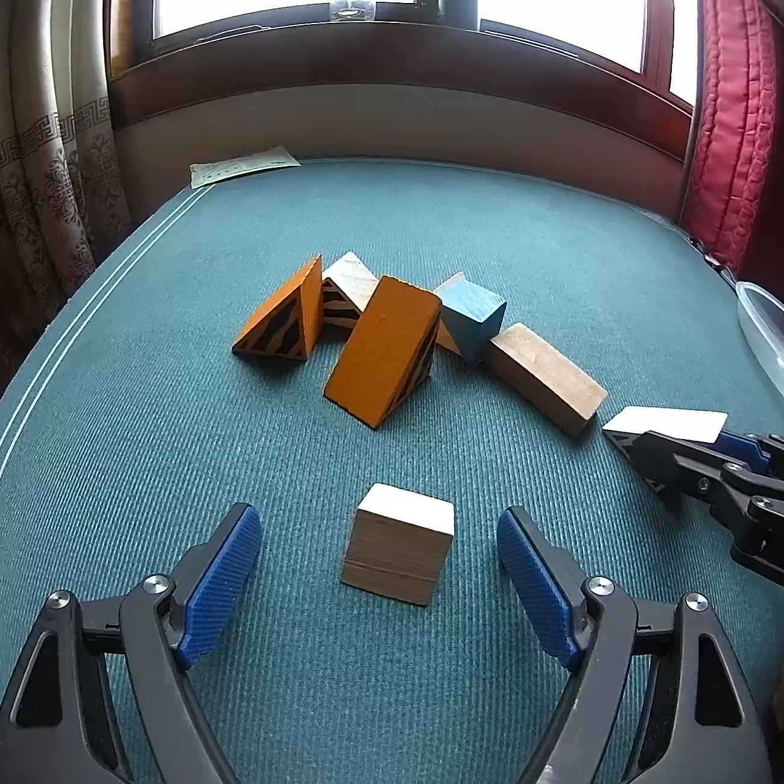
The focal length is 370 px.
(1) Is the pale cube's width bigger than 4 cm?
Solution: No.
(2) which is deeper the pale cube or the bigger orange wedge near 382,350
Solution: The bigger orange wedge.
(3) Which has the lower depth value, the plain wood slab or the paper?
Solution: The plain wood slab.
